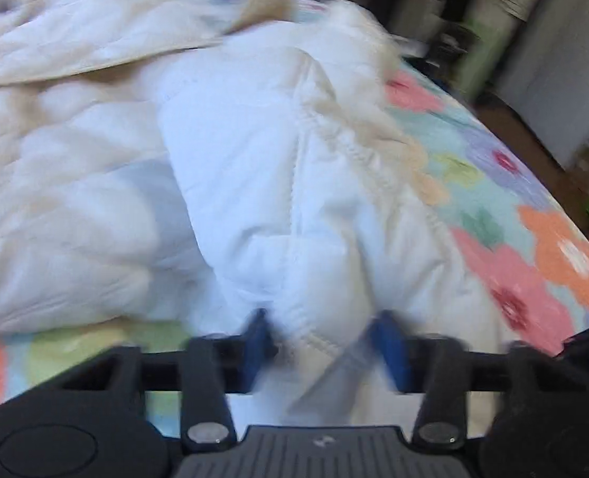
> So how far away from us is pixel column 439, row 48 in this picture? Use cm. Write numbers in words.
one hundred sixty-five centimetres
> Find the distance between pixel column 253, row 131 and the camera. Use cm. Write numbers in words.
fifteen centimetres
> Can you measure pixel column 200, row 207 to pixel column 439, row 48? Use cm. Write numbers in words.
one hundred eighty-eight centimetres
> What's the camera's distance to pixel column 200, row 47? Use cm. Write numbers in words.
thirty centimetres
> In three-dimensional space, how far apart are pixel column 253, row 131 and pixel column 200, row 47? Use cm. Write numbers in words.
twenty centimetres
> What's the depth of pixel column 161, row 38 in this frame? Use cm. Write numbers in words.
thirty centimetres
